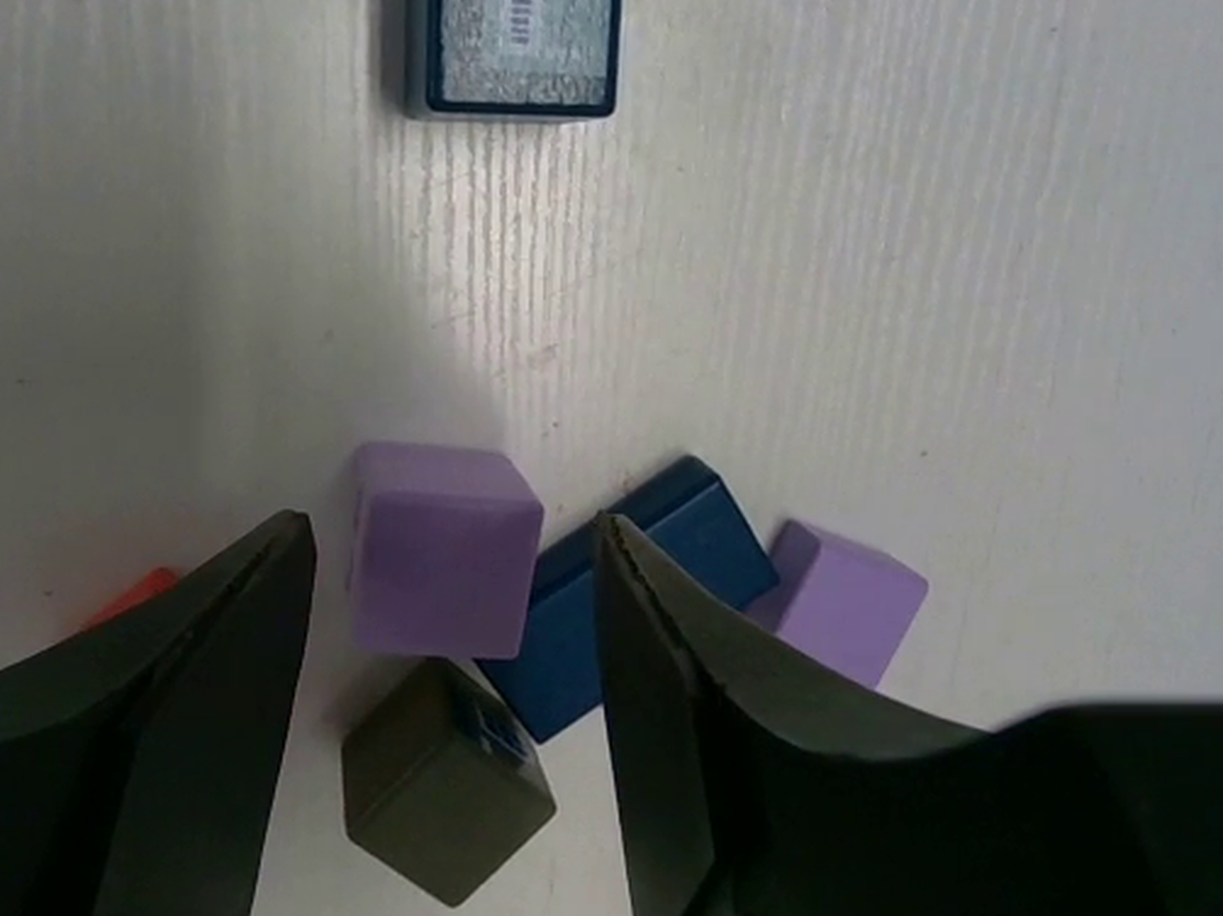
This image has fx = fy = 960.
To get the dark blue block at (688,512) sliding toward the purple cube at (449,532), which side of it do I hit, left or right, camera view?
right
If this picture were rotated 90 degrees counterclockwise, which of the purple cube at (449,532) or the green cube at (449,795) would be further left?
the purple cube
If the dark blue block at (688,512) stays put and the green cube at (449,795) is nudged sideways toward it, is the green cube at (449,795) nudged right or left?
right
